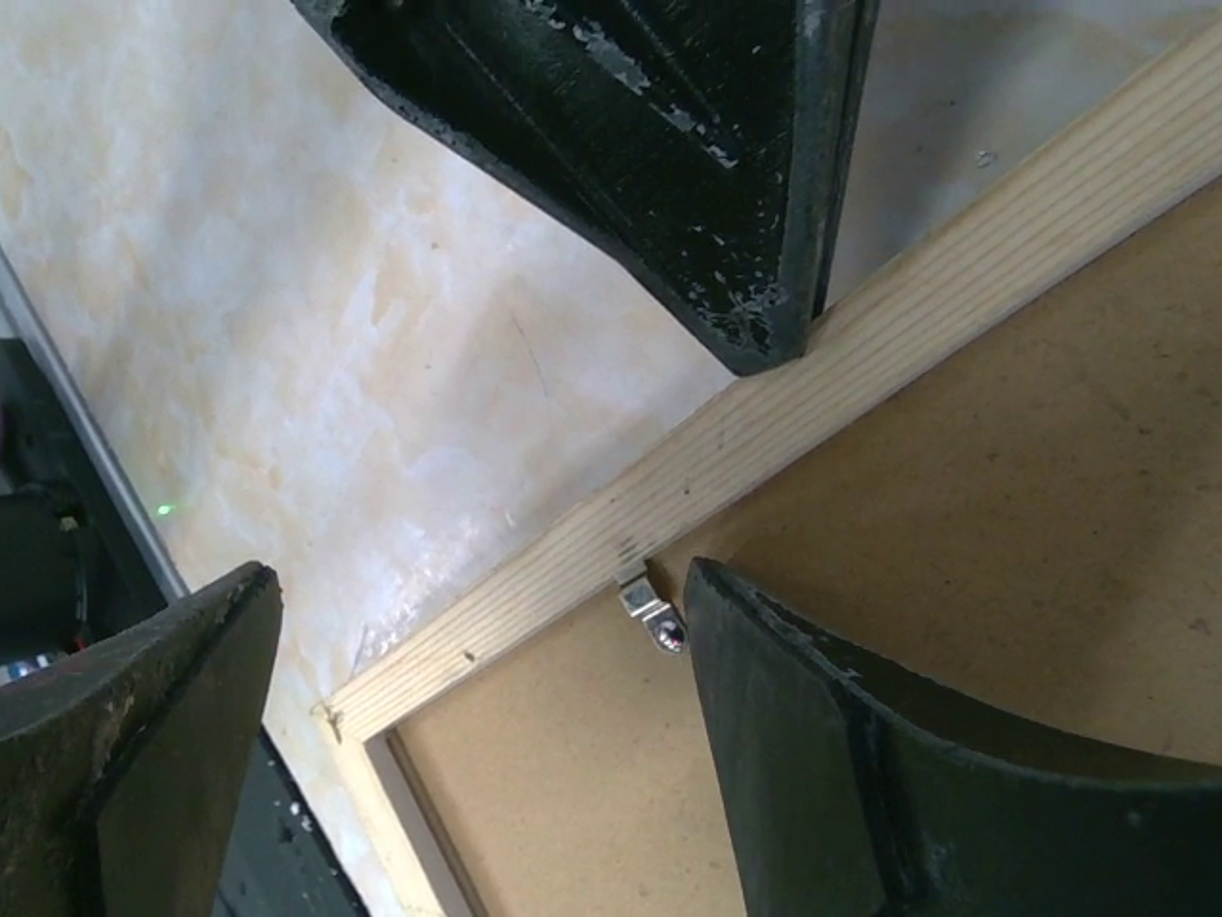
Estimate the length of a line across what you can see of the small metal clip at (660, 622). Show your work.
Real span ~ 1.9 cm
Opposite edges: (623, 572), (682, 651)
Span in the image = sqrt((682 - 623)**2 + (651 - 572)**2) = 99 px
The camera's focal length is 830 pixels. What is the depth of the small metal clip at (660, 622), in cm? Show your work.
Distance = focal length * real span / span in the image = 830 * 1.9 / 99 = 15.9 cm
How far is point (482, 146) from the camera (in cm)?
10.9
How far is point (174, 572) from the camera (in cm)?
29.3
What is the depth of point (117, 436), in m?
0.31
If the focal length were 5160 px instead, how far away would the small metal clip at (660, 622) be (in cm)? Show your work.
Distance = focal length * real span / span in the image = 5160 * 1.9 / 99 = 99.0 cm
